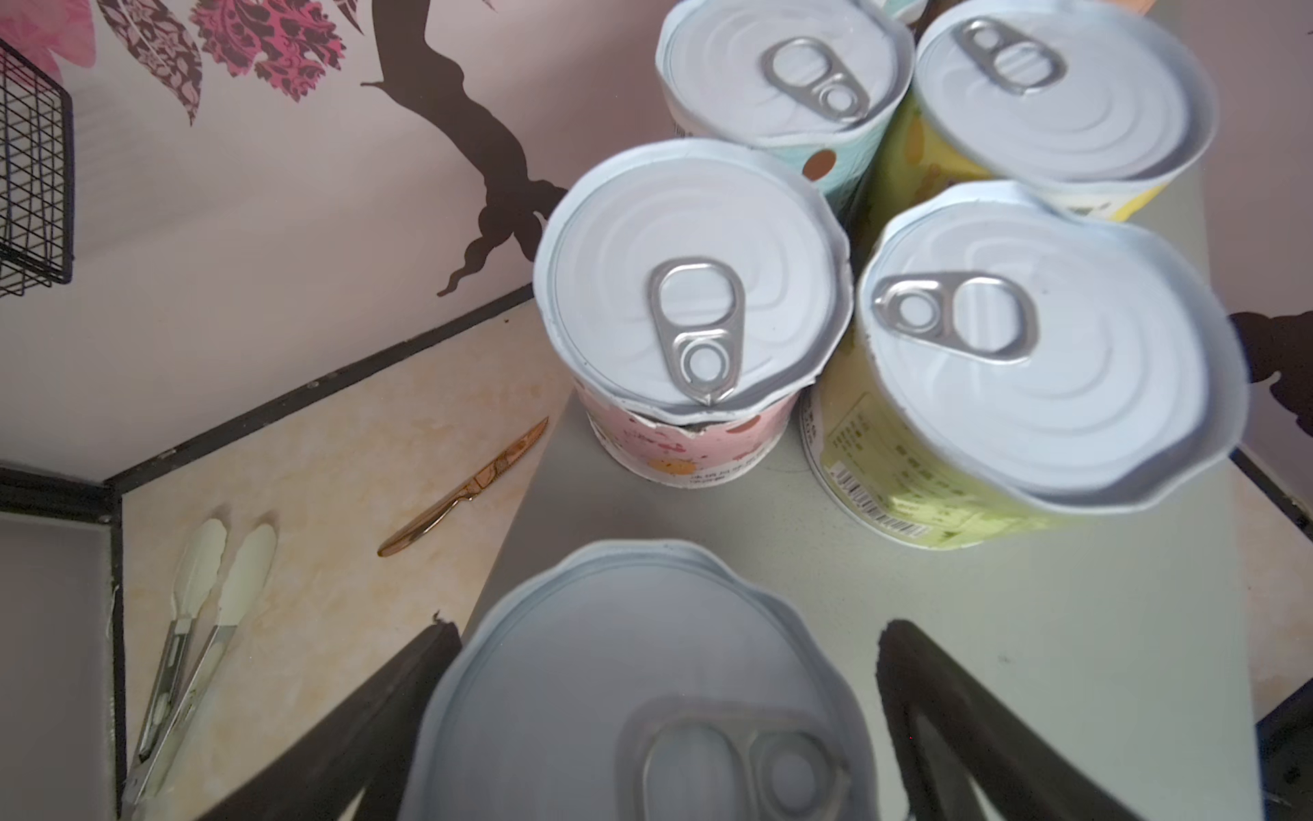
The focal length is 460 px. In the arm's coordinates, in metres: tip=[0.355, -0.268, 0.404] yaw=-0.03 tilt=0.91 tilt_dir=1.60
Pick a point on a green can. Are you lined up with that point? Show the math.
Green can: at (1044, 341)
Where the gripper would land if lowered vertically: (660, 655)
Error right in the image ≈ 0.084 m
Error up in the image ≈ 0.057 m
Image right, in the arm's axes = (cos(yaw), sin(yaw)) = (cos(-0.03), sin(-0.03)) = (1.000, -0.030)
Image up, in the arm's axes = (-sin(yaw), cos(yaw)) = (0.030, 1.000)
Move = error right × image right + error up × image up = 0.084 × (1.000, -0.030) + 0.057 × (0.030, 1.000) = (0.086, 0.054) m
Target = tip + move = (0.355, -0.268) + (0.086, 0.054) = (0.441, -0.214) m
Length of the move = √(0.086² + 0.054²) = 0.102 m
Lined up (within 0.02 m)? 0.102 ≥ 0.02, so no
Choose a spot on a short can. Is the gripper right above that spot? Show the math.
Short can: at (632, 718)
Where the gripper would land if lowered vertically: (660, 655)
Error right in the image ≈ -0.003 m
Error up in the image ≈ -0.007 m
Image right, in the arm's axes = (cos(yaw), sin(yaw)) = (cos(-0.03), sin(-0.03)) = (1.000, -0.030)
Image up, in the arm's axes = (-sin(yaw), cos(yaw)) = (0.030, 1.000)
Move = error right × image right + error up × image up = -0.003 × (1.000, -0.030) + (-0.007) × (0.030, 1.000) = (-0.003, -0.007) m
Target = tip + move = (0.355, -0.268) + (-0.003, -0.007) = (0.352, -0.275) m
Length of the move = √((-0.003)² + (-0.007)²) = 0.008 m
Lined up (within 0.02 m)? 0.008 < 0.02, so yes
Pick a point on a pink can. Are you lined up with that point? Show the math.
Pink can: at (693, 312)
Where the gripper would land if lowered vertically: (660, 655)
Error right in the image ≈ 0.009 m
Error up in the image ≈ 0.066 m
Image right, in the arm's axes = (cos(yaw), sin(yaw)) = (cos(-0.03), sin(-0.03)) = (1.000, -0.030)
Image up, in the arm's axes = (-sin(yaw), cos(yaw)) = (0.030, 1.000)
Move = error right × image right + error up × image up = 0.009 × (1.000, -0.030) + 0.066 × (0.030, 1.000) = (0.011, 0.066) m
Target = tip + move = (0.355, -0.268) + (0.011, 0.066) = (0.366, -0.202) m
Length of the move = √(0.011² + 0.066²) = 0.067 m
Lined up (within 0.02 m)? 0.067 ≥ 0.02, so no
